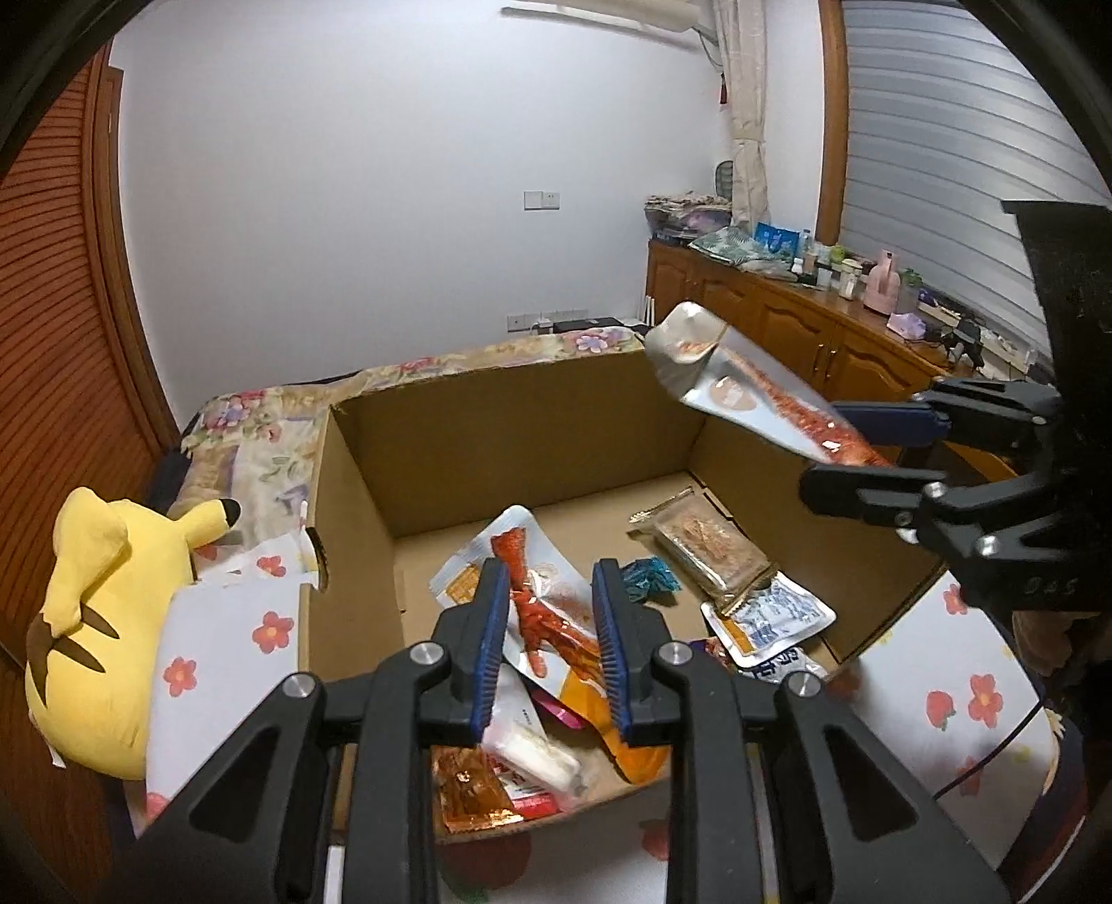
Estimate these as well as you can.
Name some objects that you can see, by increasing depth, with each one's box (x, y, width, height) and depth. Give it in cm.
clear plastic packet: [646, 302, 244, 164]; 14.7 cm
brown wrapped snack bar: [432, 747, 92, 87]; 15.5 cm
clear plastic packet: [482, 719, 105, 93]; 16.9 cm
clear plastic packet: [430, 506, 239, 278]; 20.7 cm
clear plastic packet: [701, 573, 135, 96]; 23.9 cm
clear plastic packet: [630, 487, 147, 126]; 27.4 cm
blue plastic package: [621, 556, 60, 47]; 28.0 cm
cardboard box: [299, 351, 638, 330]; 28.5 cm
pink bottle: [863, 250, 38, 66]; 108.6 cm
wooden cabinet: [751, 290, 84, 101]; 129.4 cm
blue plastic package: [753, 223, 47, 37]; 151.2 cm
wooden cabinet: [646, 243, 51, 80]; 193.2 cm

